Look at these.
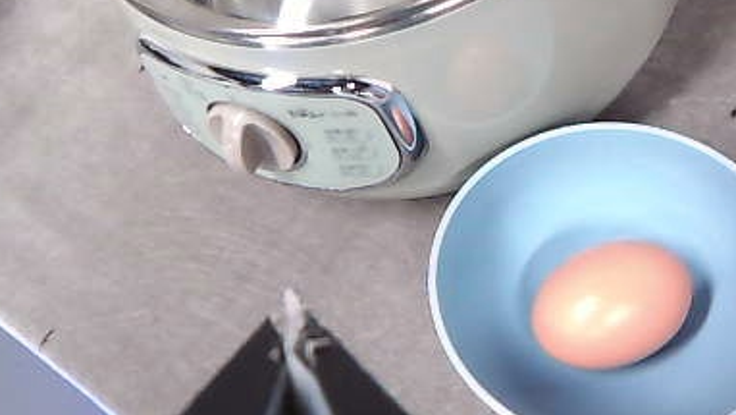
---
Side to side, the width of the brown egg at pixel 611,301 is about 5.8 centimeters.
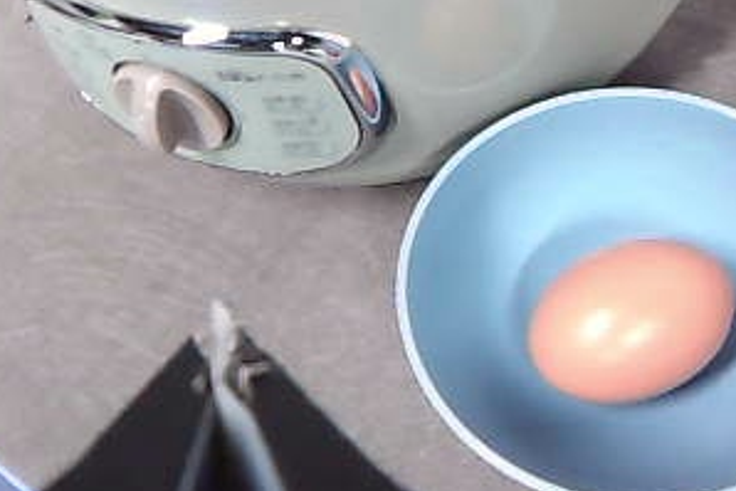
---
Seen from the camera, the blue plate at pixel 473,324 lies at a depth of 34.2 centimeters.
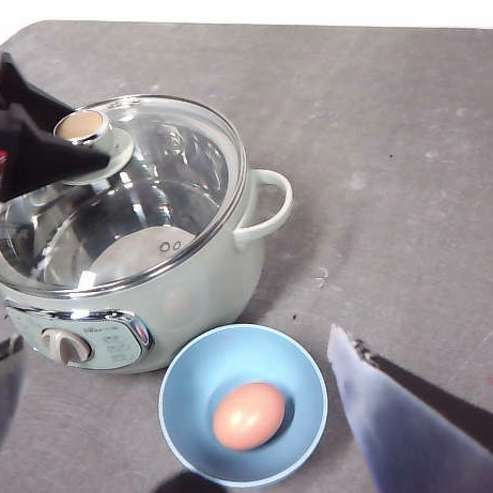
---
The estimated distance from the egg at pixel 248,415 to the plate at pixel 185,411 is 5.2 centimeters.
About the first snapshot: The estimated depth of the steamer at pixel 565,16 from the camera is 30.0 centimeters.
